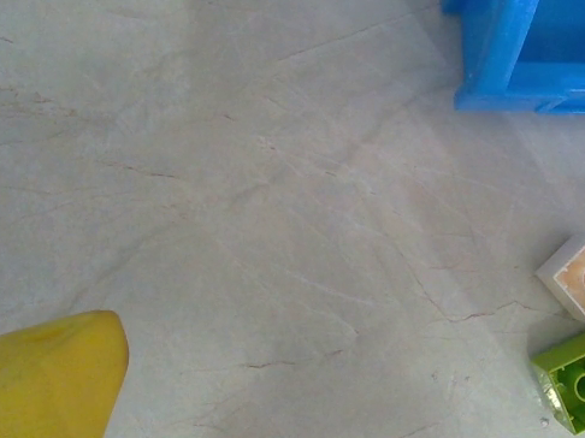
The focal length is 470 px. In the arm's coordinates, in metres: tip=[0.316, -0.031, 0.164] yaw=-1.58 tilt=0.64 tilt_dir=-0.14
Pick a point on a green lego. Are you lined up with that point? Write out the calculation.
Green lego: pixel (566, 367)
Spot straight below the gripper: (331, 279)
Error right in the image ≈ 0.113 m
Error up in the image ≈ -0.043 m
Image right, in the arm's axes = (cos(yaw), sin(yaw)) = (cos(-1.58), sin(-1.58)) = (-0.009, -1.000)
Image up, in the arm's axes = (-sin(yaw), cos(yaw)) = (1.000, -0.009)
Move = error right · image right + error up · image up = 0.113 · (-0.009, -1.000) + (-0.043) · (1.000, -0.009) = (-0.044, -0.113) m
New position = tip + move = (0.316, -0.031) + (-0.044, -0.113) = (0.272, -0.144) m
Length of the move = √((-0.044)² + (-0.113)²) = 0.121 m
Lined up (within 0.02 m)? 0.121 ≥ 0.02, so no
